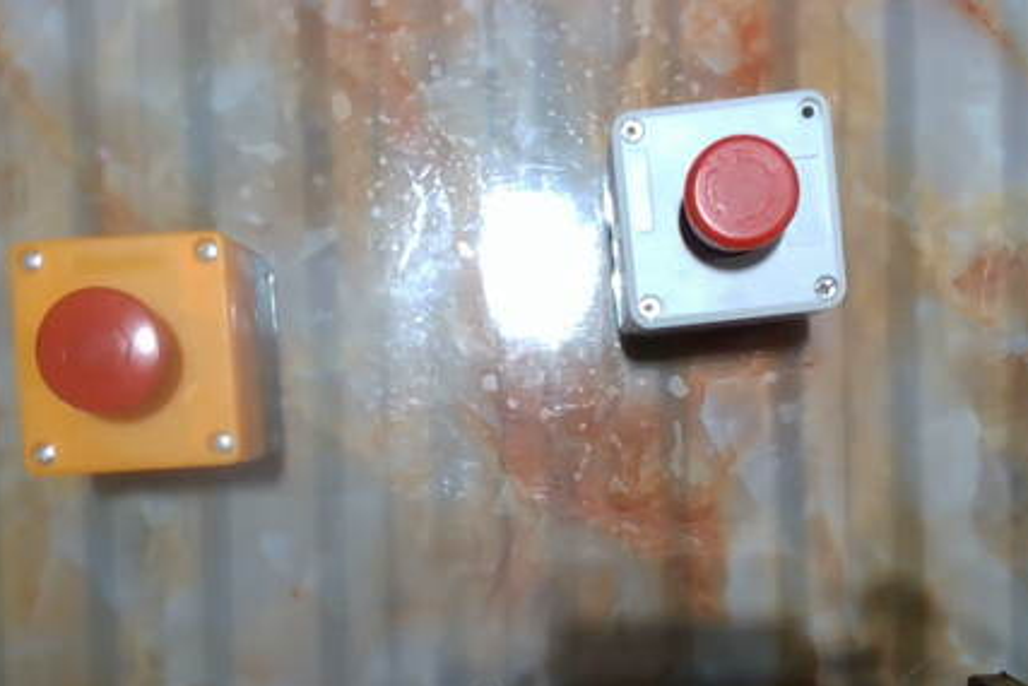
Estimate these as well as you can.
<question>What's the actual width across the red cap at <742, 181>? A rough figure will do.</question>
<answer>0.03 meters.</answer>
